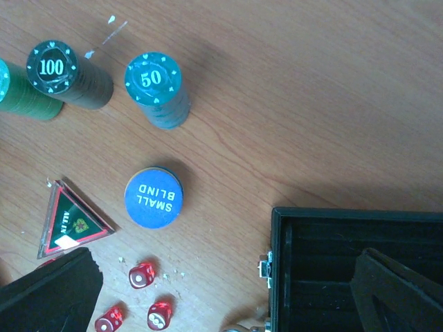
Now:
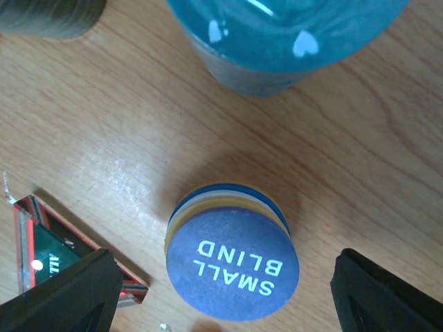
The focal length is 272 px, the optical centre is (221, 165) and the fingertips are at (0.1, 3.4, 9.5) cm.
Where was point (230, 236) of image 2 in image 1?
[152, 182]
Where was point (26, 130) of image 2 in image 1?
[66, 148]
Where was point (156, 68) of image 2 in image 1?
[128, 120]
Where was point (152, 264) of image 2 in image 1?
[118, 217]
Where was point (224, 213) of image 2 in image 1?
[150, 171]
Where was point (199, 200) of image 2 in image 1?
[141, 171]
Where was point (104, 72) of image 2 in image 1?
[106, 123]
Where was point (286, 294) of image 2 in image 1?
[177, 210]
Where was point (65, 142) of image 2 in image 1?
[83, 152]
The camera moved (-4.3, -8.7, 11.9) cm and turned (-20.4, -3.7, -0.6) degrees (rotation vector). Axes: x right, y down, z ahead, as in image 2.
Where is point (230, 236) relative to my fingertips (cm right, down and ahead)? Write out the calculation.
Match in image 1: (152, 182)
Lens distortion: small
With the camera's turn undone = (152, 182) rotated by (20.4, 3.7, 0.6) degrees = (168, 83)
Parallax in y = 83 - 236 = -153 px
Pixels from centre = 83 - 165 = -82 px
Depth = (focal length * move down - pixels from centre * move ahead) / parallax = (272 * (-8.7) - (-82) * 11.9) / (-153) = (-2366.4 - (-975.8)) / (-153) = -1390.6 / (-153) = 9.1 cm
Right of the camera = (x - centre x) * depth / focal length = (230 - 221) * 9.1 / 272 = 0.3 cm
Down from the camera = (y - centre y) * depth / focal length = (236 - 165) * 9.1 / 272 = 2.4 cm
From the fingertips = (right, down, depth) - fingertips = (0.3, 2.4, 9.1) - (0.1, 3.4, 9.5) = (0.2, -1.0, -0.4) cm
If I closed now, would that point be between the fingertips? maybe
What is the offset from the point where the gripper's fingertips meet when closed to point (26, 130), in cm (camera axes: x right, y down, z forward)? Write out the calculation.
Match in image 1: (66, 148)
Lens distortion: small
With the camera's turn undone = (66, 148) rotated by (20.4, 3.7, 0.6) degrees = (77, 45)
Parallax in y = 45 - 130 = -85 px
Pixels from centre = 45 - 165 = -120 px
Depth = (focal length * move down - pixels from centre * move ahead) / parallax = (272 * (-8.7) - (-120) * 11.9) / (-85) = (-2366.4 - (-1428)) / (-85) = -938.4 / (-85) = 11.0 cm
Right of the camera: about -8.0 cm
Down from the camera: about -1.5 cm
From the fingertips = (right, down, depth) - fingertips = (-8.0, -1.5, 11.0) - (0.1, 3.4, 9.5) = (-8.1, -4.9, 1.5) cm
If I closed now, would that point be between the fingertips? no
